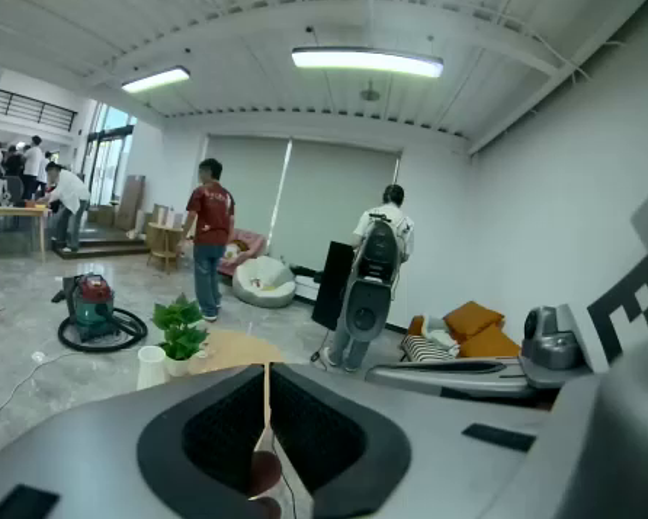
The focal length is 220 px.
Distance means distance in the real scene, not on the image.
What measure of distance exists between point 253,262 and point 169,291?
49.67 inches

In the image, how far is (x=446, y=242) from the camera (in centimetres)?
311.2

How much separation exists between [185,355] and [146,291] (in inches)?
81.42

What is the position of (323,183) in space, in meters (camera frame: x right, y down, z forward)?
(0.017, -1.198, 3.438)

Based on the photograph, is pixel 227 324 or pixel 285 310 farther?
pixel 285 310

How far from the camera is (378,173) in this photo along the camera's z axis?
3343 millimetres

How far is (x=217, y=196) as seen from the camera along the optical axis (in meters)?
1.797

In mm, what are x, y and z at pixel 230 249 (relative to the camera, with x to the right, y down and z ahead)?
(-1374, -149, 3049)

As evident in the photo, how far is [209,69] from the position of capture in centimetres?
196.6

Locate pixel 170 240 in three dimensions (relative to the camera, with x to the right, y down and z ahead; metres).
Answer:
(-2.361, -0.294, 2.877)

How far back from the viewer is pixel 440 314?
3.182 metres

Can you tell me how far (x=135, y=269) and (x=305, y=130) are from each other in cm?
339.1

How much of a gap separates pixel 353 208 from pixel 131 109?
4400 millimetres

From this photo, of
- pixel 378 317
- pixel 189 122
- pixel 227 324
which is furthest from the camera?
pixel 189 122

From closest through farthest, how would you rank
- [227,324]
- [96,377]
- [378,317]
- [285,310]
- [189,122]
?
[96,377] < [378,317] < [227,324] < [285,310] < [189,122]

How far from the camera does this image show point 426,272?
10.442 ft

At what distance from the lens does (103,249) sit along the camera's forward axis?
2.467 m

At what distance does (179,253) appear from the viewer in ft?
10.399

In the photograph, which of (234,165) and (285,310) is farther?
(234,165)

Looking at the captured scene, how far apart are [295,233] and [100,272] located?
2947 mm

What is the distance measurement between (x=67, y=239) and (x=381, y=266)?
416.5 centimetres

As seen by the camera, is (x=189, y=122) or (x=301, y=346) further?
(x=189, y=122)

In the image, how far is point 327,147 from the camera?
339.4 cm
